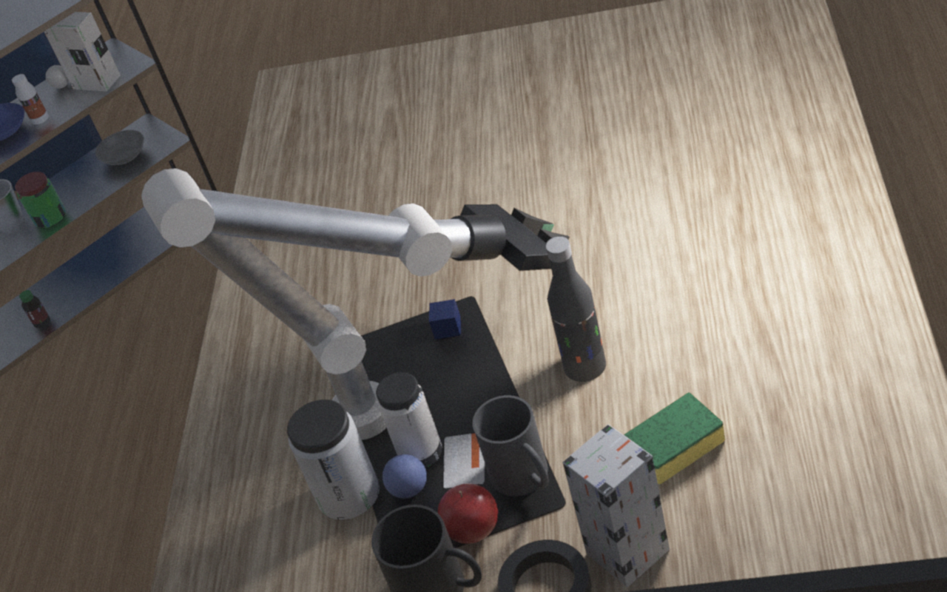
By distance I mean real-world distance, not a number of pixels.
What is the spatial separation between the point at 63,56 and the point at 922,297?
196.7 cm

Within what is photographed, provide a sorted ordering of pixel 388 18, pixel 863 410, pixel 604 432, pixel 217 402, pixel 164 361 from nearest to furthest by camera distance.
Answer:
pixel 604 432
pixel 863 410
pixel 217 402
pixel 164 361
pixel 388 18

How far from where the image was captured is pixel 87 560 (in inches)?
110.53

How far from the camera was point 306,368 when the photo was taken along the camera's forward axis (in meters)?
2.008

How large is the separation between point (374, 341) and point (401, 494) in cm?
31.7

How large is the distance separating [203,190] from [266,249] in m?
0.649

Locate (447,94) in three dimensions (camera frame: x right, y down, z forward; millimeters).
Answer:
(-46, -357, 2422)

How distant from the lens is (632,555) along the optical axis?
1.604 m

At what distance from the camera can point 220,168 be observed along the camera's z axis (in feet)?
12.076

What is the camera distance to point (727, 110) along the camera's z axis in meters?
2.228

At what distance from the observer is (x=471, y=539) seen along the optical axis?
1689mm

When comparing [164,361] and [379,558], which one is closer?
[379,558]

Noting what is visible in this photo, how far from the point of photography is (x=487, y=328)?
1984 millimetres

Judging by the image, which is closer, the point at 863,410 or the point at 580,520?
the point at 580,520

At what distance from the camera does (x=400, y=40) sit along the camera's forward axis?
394.2cm

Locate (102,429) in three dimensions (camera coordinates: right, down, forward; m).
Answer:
(-0.832, 0.299, 3.068)

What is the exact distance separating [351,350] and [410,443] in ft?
0.469
